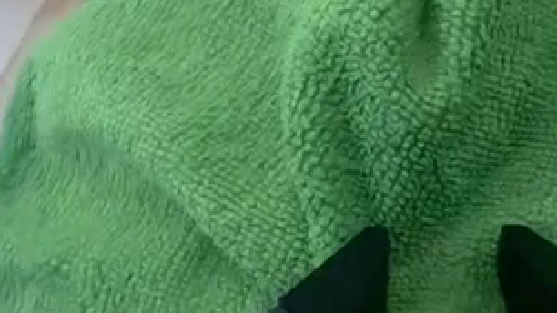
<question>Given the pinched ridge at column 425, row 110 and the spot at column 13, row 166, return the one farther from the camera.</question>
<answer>spot at column 13, row 166</answer>
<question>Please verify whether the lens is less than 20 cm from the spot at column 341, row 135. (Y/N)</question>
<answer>Y.</answer>
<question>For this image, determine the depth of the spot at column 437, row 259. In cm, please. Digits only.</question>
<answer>10.9</answer>
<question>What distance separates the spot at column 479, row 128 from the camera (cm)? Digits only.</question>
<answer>11.0</answer>
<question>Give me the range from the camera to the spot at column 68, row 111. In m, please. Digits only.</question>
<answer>0.161</answer>
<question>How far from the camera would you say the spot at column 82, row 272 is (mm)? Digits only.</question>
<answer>147</answer>
